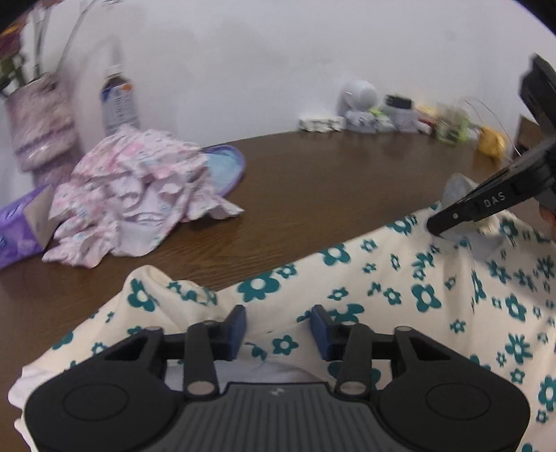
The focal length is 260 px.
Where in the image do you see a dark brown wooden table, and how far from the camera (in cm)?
(313, 181), 34.0 cm

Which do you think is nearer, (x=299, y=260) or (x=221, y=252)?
(x=299, y=260)

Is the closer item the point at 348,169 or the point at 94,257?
the point at 94,257

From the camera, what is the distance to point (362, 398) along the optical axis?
0.188ft

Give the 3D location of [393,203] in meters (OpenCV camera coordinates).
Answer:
(0.144, -0.059, 0.294)

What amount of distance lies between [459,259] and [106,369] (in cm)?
25.9

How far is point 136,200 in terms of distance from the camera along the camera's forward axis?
24.9 centimetres

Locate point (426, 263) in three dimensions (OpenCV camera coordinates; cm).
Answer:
(13.0, 1.1, 20.0)

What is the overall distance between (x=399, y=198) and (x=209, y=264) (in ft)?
0.804

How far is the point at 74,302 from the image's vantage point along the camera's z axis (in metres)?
0.183

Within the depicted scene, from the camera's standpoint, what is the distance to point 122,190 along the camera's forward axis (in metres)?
0.249

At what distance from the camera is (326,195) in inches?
12.11

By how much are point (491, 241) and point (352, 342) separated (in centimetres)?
24.8

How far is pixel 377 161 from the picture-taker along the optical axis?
0.404 meters

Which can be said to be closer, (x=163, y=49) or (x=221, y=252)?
(x=221, y=252)

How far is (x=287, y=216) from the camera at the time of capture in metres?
0.273

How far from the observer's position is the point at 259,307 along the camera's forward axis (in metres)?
0.174

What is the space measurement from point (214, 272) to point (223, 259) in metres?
0.017
